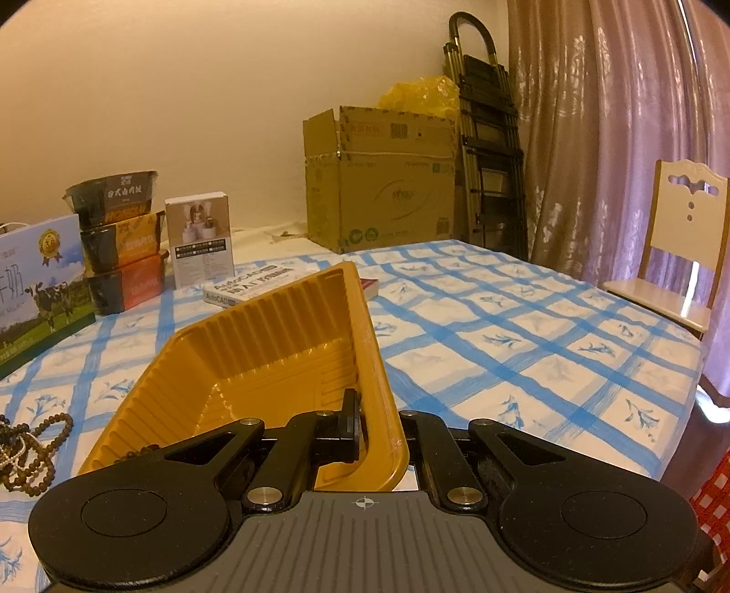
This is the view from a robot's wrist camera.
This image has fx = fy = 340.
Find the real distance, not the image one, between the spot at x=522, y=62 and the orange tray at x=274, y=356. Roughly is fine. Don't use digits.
Two thousand forty-five millimetres
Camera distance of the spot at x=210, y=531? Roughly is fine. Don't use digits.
Forty-three millimetres
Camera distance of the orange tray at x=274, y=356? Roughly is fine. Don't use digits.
Three hundred seven millimetres
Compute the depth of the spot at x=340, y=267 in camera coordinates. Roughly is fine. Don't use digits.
Two hundred eighty-seven millimetres
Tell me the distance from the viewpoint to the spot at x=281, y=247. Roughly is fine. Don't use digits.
Nine hundred eighty-five millimetres
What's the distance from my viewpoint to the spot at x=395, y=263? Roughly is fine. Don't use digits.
Seven hundred seventy millimetres
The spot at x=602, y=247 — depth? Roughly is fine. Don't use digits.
One thousand two hundred sixty-one millimetres
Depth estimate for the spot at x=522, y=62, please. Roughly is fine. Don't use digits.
One thousand three hundred sixty-nine millimetres
